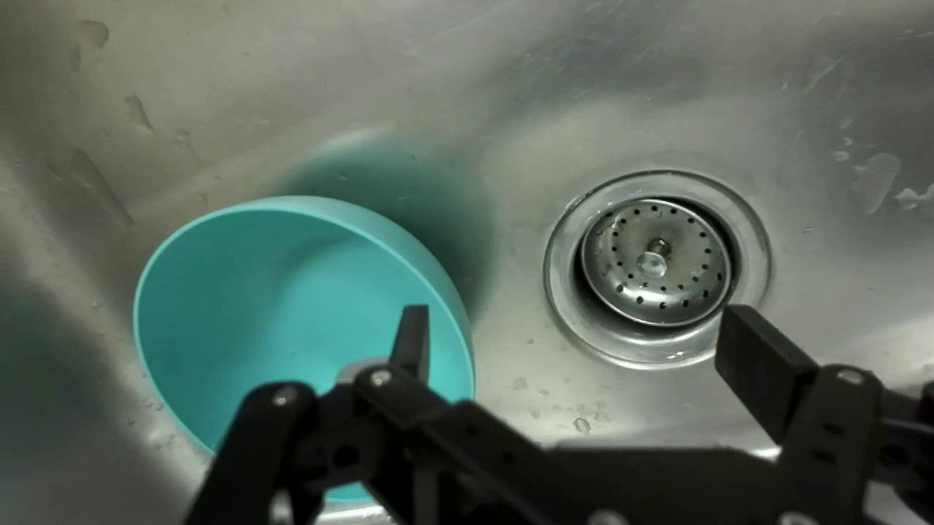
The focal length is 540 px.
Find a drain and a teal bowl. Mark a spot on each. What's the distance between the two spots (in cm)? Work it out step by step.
Drain: pixel (653, 249), depth ≈ 29.4 cm
Teal bowl: pixel (280, 283), depth ≈ 31.3 cm
Offset across the image ≈ 21.2 cm
Depth offset = 31.3 - 29.4 = 1.9 cm
Total distance = √(offset across the image² + depth offset²) = √(21.2² + 1.9²) = 21.3 cm
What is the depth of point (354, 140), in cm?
27.9
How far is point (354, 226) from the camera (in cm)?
22.4
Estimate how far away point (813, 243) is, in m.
0.266
